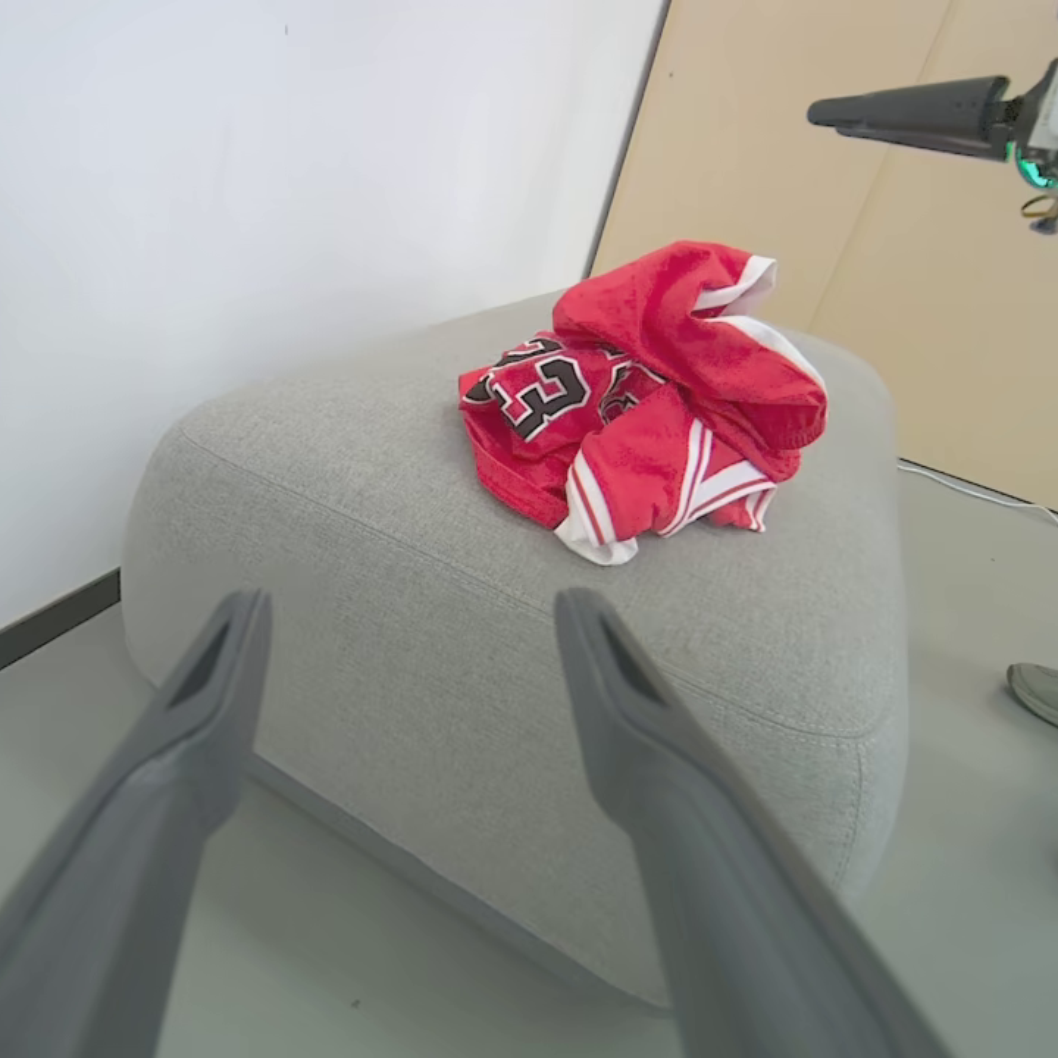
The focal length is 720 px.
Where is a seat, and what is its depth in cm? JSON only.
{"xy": [398, 588], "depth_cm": 42.3}
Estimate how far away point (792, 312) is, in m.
1.581
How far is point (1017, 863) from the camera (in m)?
0.710
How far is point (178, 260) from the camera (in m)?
0.684
